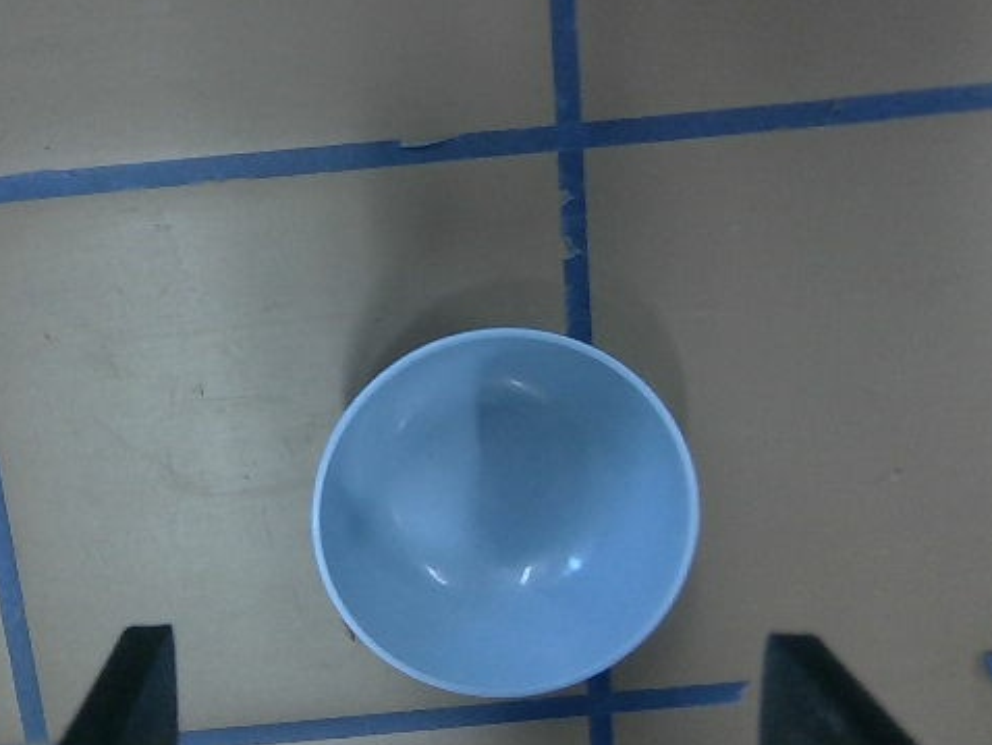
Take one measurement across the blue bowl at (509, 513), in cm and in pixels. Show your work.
Physical span ≈ 13.4 cm
Edge pixels: (314, 512), (698, 512)
Span in the image = 698 - 314 = 384 px
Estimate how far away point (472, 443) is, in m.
0.38
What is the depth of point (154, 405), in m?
0.39
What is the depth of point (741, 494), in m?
0.40
